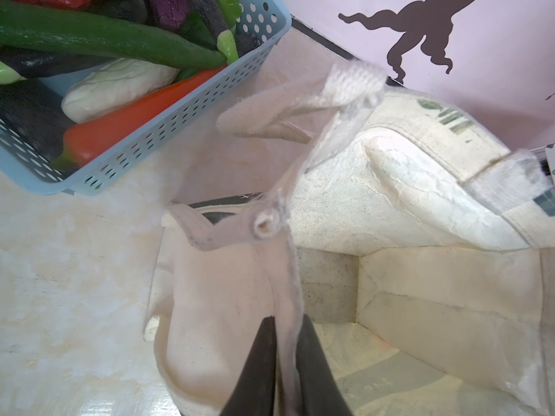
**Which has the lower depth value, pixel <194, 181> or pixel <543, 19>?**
pixel <194, 181>

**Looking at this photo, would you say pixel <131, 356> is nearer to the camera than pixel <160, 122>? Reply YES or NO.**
NO

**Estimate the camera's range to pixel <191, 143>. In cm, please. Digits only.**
28.8

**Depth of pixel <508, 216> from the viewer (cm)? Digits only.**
15.4

